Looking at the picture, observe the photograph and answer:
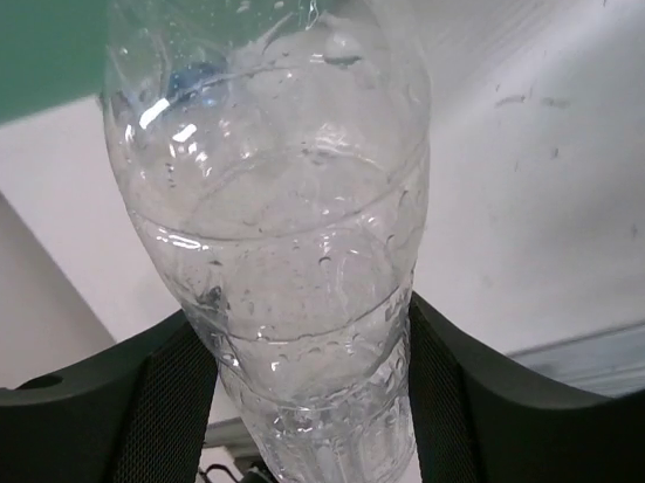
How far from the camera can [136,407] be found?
0.079 meters

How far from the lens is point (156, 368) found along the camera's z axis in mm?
88

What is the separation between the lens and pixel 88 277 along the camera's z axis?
2.725 feet

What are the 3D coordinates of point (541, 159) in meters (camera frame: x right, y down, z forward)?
(0.118, -0.044, 0.244)

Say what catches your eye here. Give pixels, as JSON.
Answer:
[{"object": "clear unlabelled bottle", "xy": [288, 250]}]

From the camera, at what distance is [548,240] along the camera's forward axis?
10.35 inches

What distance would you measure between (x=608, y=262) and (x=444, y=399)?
0.214m

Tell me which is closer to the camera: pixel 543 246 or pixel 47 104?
pixel 47 104

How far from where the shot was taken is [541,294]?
0.927ft

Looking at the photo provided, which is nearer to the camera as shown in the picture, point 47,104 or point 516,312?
point 47,104

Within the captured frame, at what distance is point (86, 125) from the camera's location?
1.818ft

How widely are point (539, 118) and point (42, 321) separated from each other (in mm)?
977

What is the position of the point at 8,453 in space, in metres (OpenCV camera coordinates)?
(-0.036, 0.025, 0.053)

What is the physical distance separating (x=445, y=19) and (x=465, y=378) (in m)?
0.220

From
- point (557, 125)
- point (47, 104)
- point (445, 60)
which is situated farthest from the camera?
point (445, 60)

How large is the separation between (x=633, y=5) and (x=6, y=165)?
0.924m

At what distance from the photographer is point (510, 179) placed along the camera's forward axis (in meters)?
0.260

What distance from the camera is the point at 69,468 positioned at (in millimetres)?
62
